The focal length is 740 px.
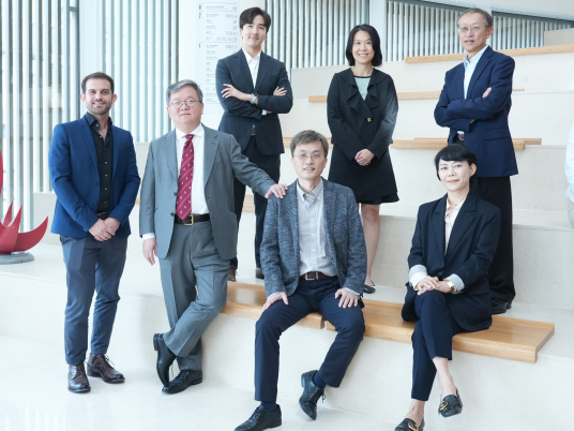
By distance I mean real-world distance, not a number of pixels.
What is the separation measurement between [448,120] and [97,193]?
150cm

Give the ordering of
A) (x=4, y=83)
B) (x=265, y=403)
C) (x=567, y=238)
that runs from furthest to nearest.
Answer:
(x=4, y=83) > (x=567, y=238) > (x=265, y=403)

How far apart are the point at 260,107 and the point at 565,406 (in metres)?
1.84

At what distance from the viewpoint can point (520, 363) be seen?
8.22ft

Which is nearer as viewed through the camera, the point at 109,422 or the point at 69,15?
the point at 109,422

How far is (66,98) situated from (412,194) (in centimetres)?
258

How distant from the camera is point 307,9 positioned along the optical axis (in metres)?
6.44

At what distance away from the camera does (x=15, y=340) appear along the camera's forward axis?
3.82m

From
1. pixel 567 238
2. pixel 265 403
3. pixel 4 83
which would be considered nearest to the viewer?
pixel 265 403

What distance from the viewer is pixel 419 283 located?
8.63 ft

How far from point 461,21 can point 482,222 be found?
3.01 ft

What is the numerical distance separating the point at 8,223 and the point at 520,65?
3.56 m

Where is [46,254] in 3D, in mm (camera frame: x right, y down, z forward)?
(-1492, 243, 4566)

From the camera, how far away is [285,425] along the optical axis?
2719 millimetres

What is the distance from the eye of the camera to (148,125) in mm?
5713

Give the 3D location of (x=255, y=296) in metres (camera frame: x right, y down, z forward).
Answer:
(-0.14, 0.36, 3.27)

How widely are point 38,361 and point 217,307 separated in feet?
3.37

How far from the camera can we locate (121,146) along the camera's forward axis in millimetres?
3158

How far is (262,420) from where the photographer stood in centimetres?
264

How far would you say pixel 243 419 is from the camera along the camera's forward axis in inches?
109

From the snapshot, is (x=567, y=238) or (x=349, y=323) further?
(x=567, y=238)

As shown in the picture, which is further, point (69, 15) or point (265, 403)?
point (69, 15)

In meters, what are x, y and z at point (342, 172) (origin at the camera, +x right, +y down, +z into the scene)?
(0.25, -0.20, 3.38)
